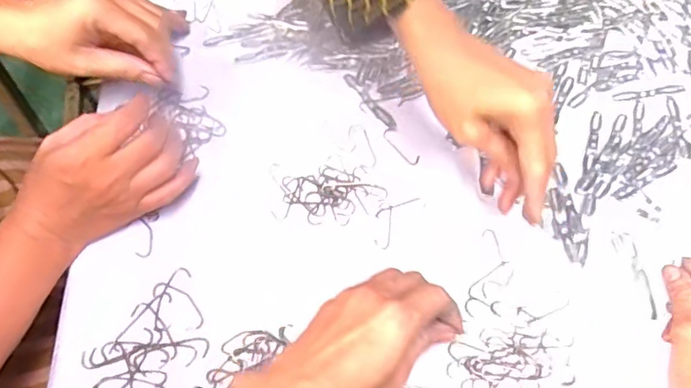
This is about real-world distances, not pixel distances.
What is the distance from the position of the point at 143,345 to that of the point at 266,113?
21.8 cm

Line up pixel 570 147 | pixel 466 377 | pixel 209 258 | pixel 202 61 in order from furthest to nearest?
pixel 202 61, pixel 570 147, pixel 209 258, pixel 466 377

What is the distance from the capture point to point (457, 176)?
0.46 meters

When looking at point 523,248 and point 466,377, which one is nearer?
point 466,377

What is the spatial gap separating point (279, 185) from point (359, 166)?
0.226 ft

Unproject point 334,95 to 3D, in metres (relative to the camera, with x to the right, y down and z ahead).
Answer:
(-0.010, -0.089, 0.503)

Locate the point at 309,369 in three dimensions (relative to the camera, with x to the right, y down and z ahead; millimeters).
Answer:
(-19, 94, 299)

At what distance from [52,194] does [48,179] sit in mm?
11

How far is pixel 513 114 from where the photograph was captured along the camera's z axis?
346 mm

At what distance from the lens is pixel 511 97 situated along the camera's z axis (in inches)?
13.58

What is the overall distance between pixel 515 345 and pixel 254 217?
22.0 centimetres

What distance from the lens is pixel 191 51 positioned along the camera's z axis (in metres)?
0.53

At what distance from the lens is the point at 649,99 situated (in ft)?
1.63

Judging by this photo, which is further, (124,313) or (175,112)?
(175,112)

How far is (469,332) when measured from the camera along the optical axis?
40.2cm

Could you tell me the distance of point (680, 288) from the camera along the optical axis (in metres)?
0.38

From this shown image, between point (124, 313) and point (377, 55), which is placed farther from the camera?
point (377, 55)

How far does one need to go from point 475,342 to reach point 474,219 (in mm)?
98

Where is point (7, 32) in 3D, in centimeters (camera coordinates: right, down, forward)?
(-25.5, -12.2, 42.0)

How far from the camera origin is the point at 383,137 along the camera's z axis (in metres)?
0.48

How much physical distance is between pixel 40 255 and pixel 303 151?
213mm

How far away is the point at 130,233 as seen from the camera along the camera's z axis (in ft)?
1.44

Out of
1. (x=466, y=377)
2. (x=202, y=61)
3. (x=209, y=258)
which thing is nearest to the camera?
(x=466, y=377)
